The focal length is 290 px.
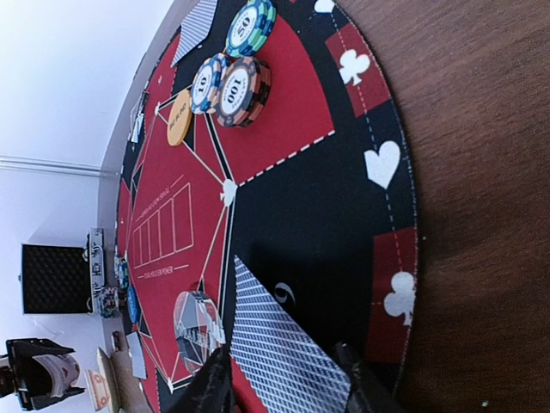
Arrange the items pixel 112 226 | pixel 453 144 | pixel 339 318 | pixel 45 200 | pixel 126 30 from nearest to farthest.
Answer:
pixel 453 144
pixel 339 318
pixel 126 30
pixel 112 226
pixel 45 200

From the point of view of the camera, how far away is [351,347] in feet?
0.281

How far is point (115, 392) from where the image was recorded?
499 millimetres

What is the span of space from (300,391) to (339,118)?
4.21 inches

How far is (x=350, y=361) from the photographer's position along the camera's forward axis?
78mm

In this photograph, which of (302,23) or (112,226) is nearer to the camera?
(302,23)

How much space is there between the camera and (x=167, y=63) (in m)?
0.297

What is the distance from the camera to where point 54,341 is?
0.597 m

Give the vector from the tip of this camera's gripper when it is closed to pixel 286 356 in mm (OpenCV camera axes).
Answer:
(1, 7, 15)

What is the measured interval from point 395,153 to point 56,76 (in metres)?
0.672

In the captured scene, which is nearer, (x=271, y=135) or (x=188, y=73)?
(x=271, y=135)

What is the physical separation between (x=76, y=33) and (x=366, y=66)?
1.801 ft

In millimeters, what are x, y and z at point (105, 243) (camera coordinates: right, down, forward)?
(-394, 88, 577)

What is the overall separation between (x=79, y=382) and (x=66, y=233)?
446mm

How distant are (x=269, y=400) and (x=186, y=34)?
31.2 centimetres

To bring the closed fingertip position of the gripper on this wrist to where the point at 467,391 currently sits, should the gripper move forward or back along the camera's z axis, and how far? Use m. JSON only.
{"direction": "back", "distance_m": 0.032}

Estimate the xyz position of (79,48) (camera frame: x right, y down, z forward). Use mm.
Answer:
(-378, -294, 408)

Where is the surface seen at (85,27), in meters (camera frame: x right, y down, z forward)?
(-0.343, -0.312, 0.372)

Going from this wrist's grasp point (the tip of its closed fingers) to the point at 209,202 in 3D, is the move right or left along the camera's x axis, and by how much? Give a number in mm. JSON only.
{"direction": "left", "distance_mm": 45}

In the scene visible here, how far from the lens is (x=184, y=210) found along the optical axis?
0.207 m

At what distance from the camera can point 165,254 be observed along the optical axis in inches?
9.23

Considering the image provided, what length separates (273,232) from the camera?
0.128 metres

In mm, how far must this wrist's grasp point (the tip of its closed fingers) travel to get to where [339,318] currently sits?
25

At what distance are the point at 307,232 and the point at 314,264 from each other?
0.013 metres

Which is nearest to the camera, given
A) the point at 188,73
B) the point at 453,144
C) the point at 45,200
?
the point at 453,144

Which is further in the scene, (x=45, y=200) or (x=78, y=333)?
(x=45, y=200)

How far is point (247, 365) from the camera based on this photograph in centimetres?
13.1
